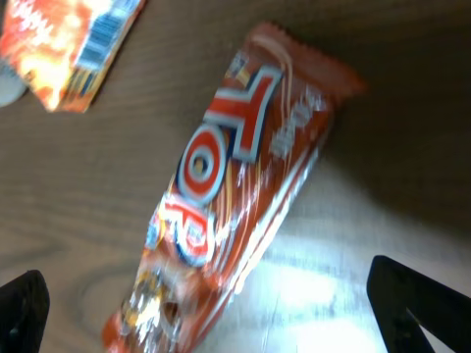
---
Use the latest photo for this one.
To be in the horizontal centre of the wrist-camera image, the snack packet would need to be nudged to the right.
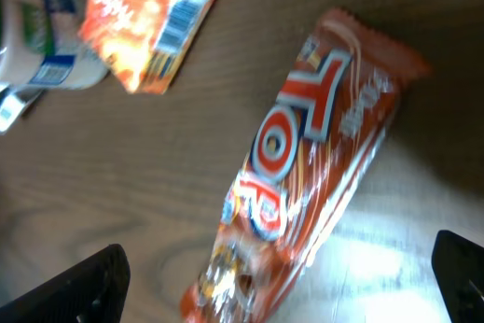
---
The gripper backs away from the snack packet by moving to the right.
